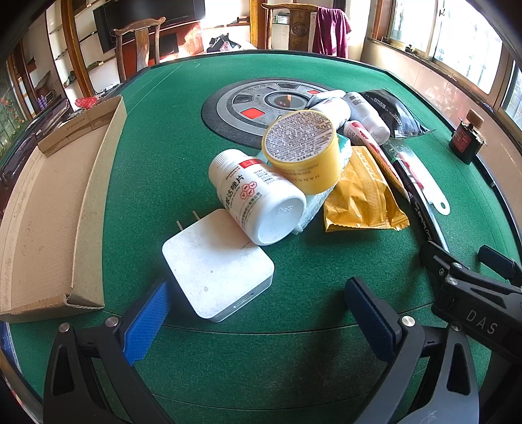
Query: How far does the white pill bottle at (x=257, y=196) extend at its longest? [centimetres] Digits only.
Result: 6.1
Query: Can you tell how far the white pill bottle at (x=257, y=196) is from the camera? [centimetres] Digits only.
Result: 9.0
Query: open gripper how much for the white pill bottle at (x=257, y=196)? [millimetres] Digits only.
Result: 31
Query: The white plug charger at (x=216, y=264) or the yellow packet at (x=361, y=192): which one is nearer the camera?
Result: white plug charger
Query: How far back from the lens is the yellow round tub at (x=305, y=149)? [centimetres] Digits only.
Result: 9.4
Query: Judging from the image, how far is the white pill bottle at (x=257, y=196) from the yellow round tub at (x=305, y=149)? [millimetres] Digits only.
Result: 34
